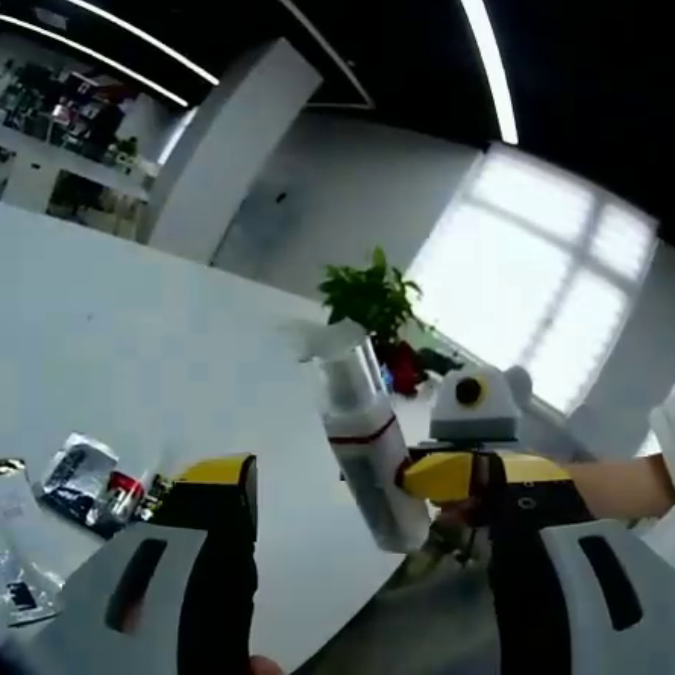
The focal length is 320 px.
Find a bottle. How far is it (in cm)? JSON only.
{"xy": [364, 433], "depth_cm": 13.5}
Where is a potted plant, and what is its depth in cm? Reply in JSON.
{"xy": [370, 296], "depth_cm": 109.4}
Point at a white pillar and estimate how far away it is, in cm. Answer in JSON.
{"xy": [222, 150], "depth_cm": 226.9}
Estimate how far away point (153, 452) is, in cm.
30.0
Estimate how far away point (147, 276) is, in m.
0.729
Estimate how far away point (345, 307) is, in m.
1.051
